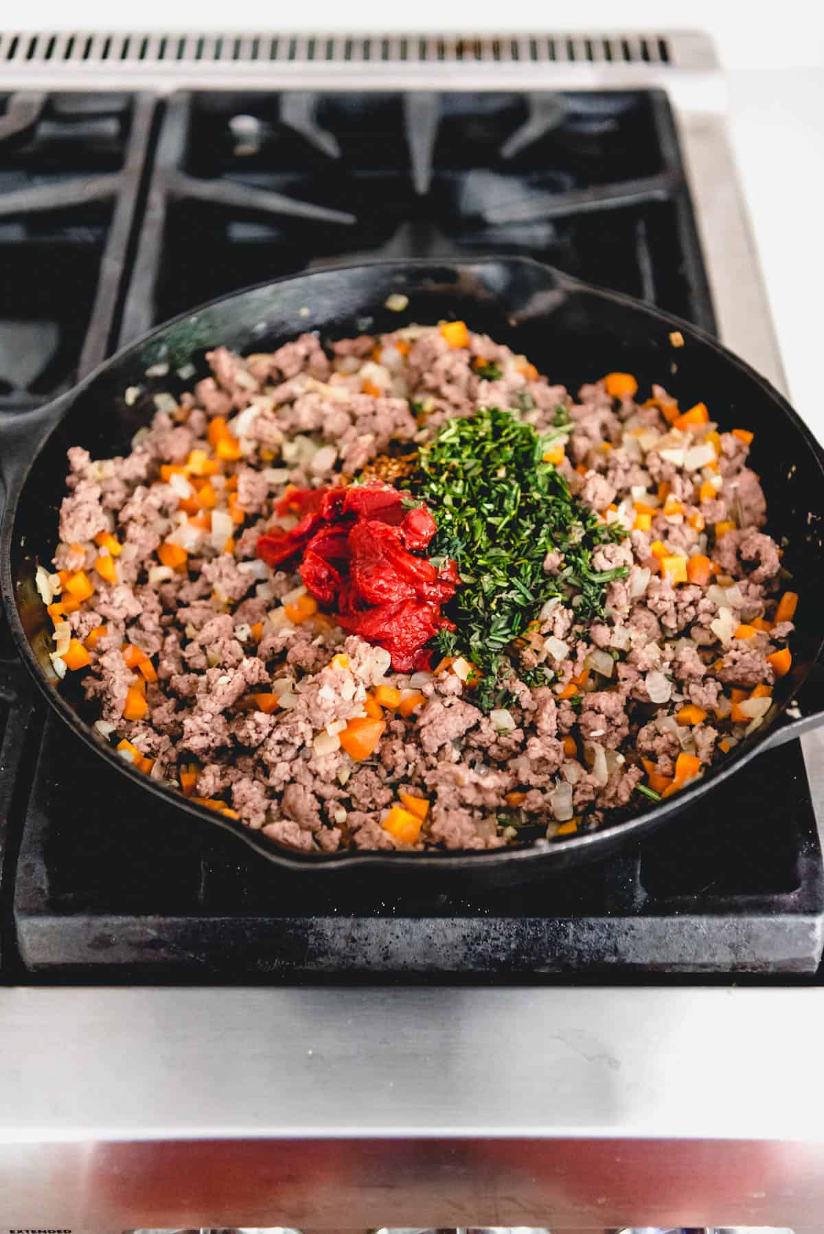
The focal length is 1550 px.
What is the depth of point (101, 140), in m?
0.741
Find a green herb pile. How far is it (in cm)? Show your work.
Pixel: (507, 538)
Edges: (491, 408), (522, 679)
Span in the image = √((522 - 491)² + (679 - 408)²) = 273 px
Actual span ≈ 10.2 cm
Distance = focal length · actual span / span in the image = 1550 · 10.2 / 273 = 57.9 cm
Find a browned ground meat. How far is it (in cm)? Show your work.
Pixel: (332, 672)
Edges: (49, 580), (790, 623)
Span in the image = √((790 - 49)² + (623 - 580)²) = 742 px
Actual span ≈ 27.7 cm
Distance = focal length · actual span / span in the image = 1550 · 27.7 / 742 = 57.9 cm
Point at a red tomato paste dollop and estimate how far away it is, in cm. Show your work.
Pixel: (369, 565)
Edges: (292, 489), (435, 632)
Span in the image = √((435 - 292)² + (632 - 489)²) = 202 px
Actual span ≈ 7.3 cm
Distance = focal length · actual span / span in the image = 1550 · 7.3 / 202 = 56.0 cm
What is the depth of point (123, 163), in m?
0.722
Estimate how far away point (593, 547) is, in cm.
58.5
